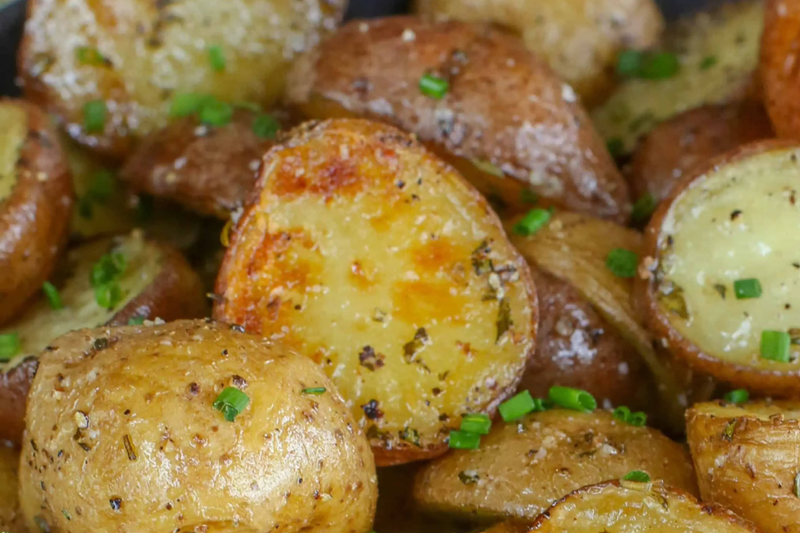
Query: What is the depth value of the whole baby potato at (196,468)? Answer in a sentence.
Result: Its depth is about 28.8 centimeters.
